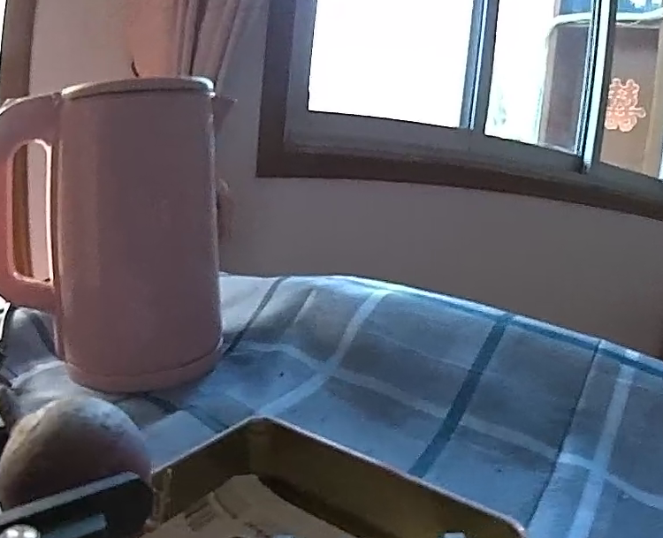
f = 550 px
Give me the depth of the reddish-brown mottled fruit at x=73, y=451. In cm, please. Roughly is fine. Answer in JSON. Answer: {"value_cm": 13}
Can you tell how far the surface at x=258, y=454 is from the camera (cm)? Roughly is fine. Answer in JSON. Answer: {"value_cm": 27}
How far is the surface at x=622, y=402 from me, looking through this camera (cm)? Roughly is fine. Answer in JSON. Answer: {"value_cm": 33}
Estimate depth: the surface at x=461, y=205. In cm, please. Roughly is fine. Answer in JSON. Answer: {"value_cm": 145}
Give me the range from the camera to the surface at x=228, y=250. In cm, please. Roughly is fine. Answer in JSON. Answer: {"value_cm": 120}
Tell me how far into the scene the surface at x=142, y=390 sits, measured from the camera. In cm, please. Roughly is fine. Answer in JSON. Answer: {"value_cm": 38}
